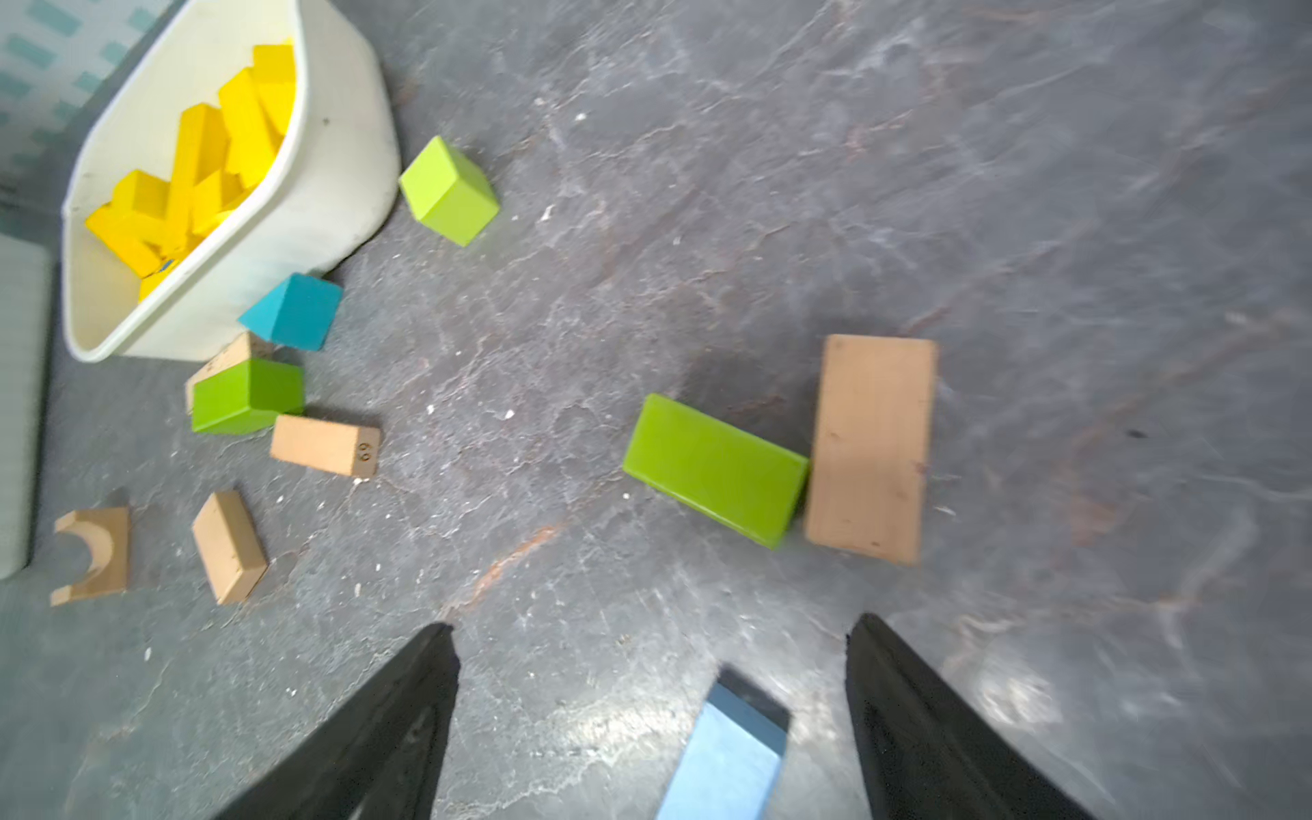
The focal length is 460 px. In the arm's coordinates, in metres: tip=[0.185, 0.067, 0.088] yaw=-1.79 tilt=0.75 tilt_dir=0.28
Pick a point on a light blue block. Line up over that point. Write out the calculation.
Light blue block: pixel (724, 759)
Going straight down, the gripper lands at: (742, 581)
Offset right in the image ≈ -0.006 m
Offset up in the image ≈ -0.053 m
Image right, in the arm's axes = (cos(yaw), sin(yaw)) = (cos(-1.79), sin(-1.79)) = (-0.217, -0.976)
Image up, in the arm's axes = (-sin(yaw), cos(yaw)) = (0.976, -0.217)
Move = offset right * image right + offset up * image up = -0.006 * (-0.217, -0.976) + (-0.053) * (0.976, -0.217) = (-0.050, 0.017) m
Target = tip + move = (0.185, 0.067) + (-0.050, 0.017) = (0.135, 0.084) m
Length of the move = sqrt((-0.050)^2 + 0.017^2) = 0.053 m
Lined up to begin with (within 0.02 m)? 0.053 >= 0.02, so no
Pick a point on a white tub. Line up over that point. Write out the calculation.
White tub: pixel (320, 190)
Going straight down, the gripper lands at: (742, 581)
Offset right in the image ≈ -0.197 m
Offset up in the image ≈ 0.169 m
Image right, in the arm's axes = (cos(yaw), sin(yaw)) = (cos(-1.79), sin(-1.79)) = (-0.217, -0.976)
Image up, in the arm's axes = (-sin(yaw), cos(yaw)) = (0.976, -0.217)
Move = offset right * image right + offset up * image up = -0.197 * (-0.217, -0.976) + 0.169 * (0.976, -0.217) = (0.208, 0.156) m
Target = tip + move = (0.185, 0.067) + (0.208, 0.156) = (0.393, 0.223) m
Length of the move = sqrt(0.208^2 + 0.156^2) = 0.260 m
Lined up to begin with (within 0.02 m)? 0.260 >= 0.02, so no
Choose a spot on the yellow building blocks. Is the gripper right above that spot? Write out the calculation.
Yellow building blocks: pixel (199, 164)
Going straight down, the gripper lands at: (742, 581)
Offset right in the image ≈ -0.331 m
Offset up in the image ≈ 0.221 m
Image right, in the arm's axes = (cos(yaw), sin(yaw)) = (cos(-1.79), sin(-1.79)) = (-0.217, -0.976)
Image up, in the arm's axes = (-sin(yaw), cos(yaw)) = (0.976, -0.217)
Move = offset right * image right + offset up * image up = -0.331 * (-0.217, -0.976) + 0.221 * (0.976, -0.217) = (0.288, 0.275) m
Target = tip + move = (0.185, 0.067) + (0.288, 0.275) = (0.473, 0.342) m
Length of the move = sqrt(0.288^2 + 0.275^2) = 0.398 m
Lined up (within 0.02 m)? 0.398 >= 0.02, so no
